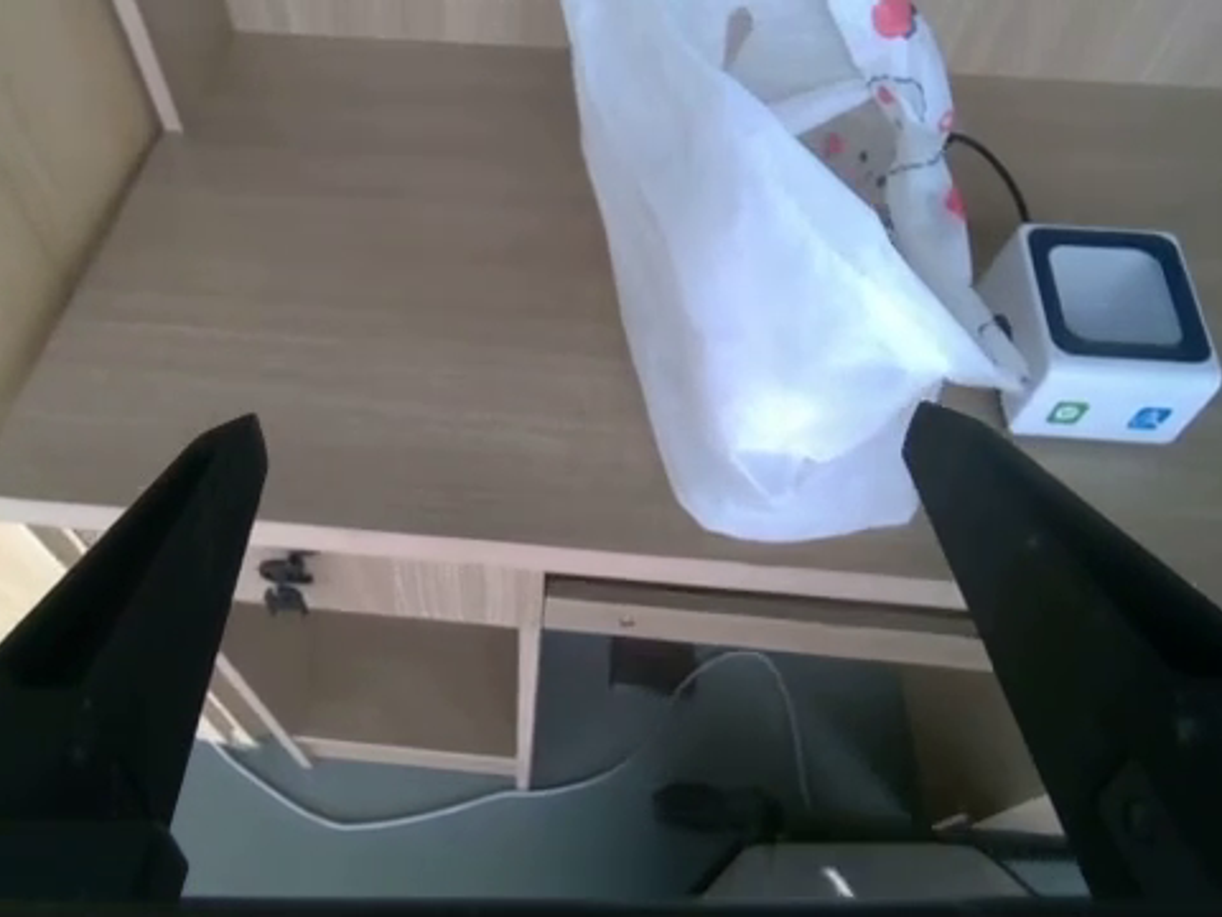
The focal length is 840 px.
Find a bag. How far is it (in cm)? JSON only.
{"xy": [785, 306], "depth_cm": 33.5}
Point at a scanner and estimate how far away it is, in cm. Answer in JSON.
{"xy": [1116, 319], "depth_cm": 46.4}
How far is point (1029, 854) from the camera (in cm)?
103.2
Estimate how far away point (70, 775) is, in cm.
7.9
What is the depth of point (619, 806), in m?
1.049
